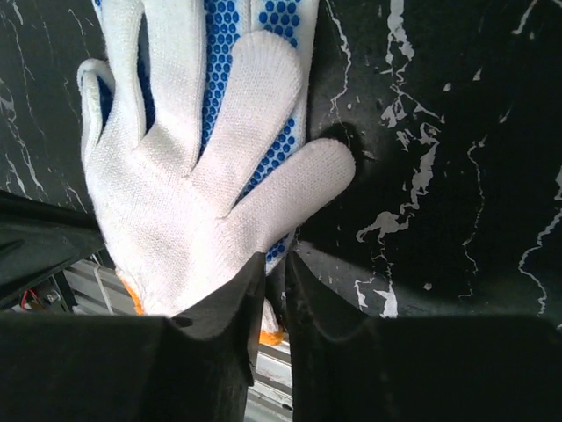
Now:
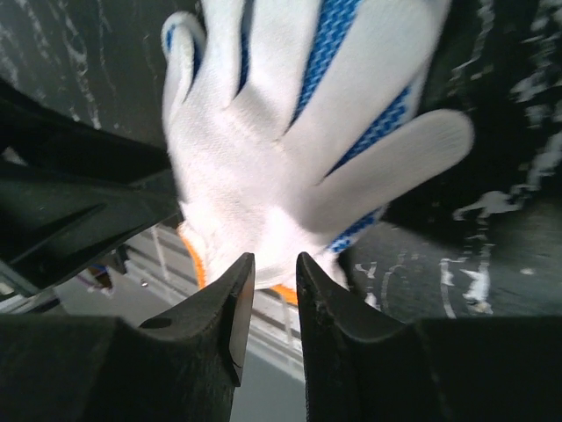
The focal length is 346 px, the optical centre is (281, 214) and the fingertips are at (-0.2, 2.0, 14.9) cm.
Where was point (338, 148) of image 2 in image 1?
[239, 179]
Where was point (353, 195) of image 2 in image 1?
[261, 223]
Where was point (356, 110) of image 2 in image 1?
[249, 143]
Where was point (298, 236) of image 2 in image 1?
[220, 270]
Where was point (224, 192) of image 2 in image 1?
[144, 230]
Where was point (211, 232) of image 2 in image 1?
[137, 271]
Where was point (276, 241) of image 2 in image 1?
[201, 276]
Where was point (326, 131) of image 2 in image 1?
[227, 164]
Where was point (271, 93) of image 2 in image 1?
[176, 132]
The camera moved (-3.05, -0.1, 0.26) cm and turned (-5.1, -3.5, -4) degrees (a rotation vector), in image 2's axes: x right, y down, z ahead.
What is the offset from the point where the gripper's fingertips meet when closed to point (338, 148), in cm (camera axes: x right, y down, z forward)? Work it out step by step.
Match in image 1: (239, 179)
Lens distortion: small
With the camera's turn undone = (239, 179) rotated by (5.1, 3.5, 4) degrees = (264, 146)
Shift in x = 264 - 338 = -74 px
Pixels from centre = 264 - 281 = -17 px
Depth = (focal length · move right - pixels from centre · move ahead) / shift = (346 · (-3.05) - (-17) · 0.26) / (-74) = (-1055.3 - (-4.42)) / (-74) = -1050.88 / (-74) = 14.2 cm
Right of the camera = (x - centre x) · depth / focal length = (338 - 281) · 14.2 / 346 = 2.3 cm
Down from the camera = (y - centre y) · depth / focal length = (148 - 214) · 14.2 / 346 = -2.7 cm
Offset = (right, down, depth) - fingertips = (2.3, -2.7, 14.2) - (-0.2, 2.0, 14.9) = (2.5, -4.7, -0.7) cm
Between the fingers? no
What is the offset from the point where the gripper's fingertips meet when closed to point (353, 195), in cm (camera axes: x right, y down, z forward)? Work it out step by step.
Match in image 1: (261, 223)
Lens distortion: small
With the camera's turn undone = (261, 223) rotated by (5.1, 3.5, 4) degrees = (283, 192)
Shift in x = 283 - 353 = -70 px
Pixels from centre = 283 - 281 = 2 px
Depth = (focal length · move right - pixels from centre · move ahead) / shift = (346 · (-3.05) - 2 · 0.26) / (-70) = (-1055.3 - 0.52) / (-70) = -1055.82 / (-70) = 15.1 cm
Right of the camera = (x - centre x) · depth / focal length = (353 - 281) · 15.1 / 346 = 3.1 cm
Down from the camera = (y - centre y) · depth / focal length = (195 - 214) · 15.1 / 346 = -0.8 cm
Offset = (right, down, depth) - fingertips = (3.1, -0.8, 15.1) - (-0.2, 2.0, 14.9) = (3.3, -2.8, 0.2) cm
Between the fingers? no
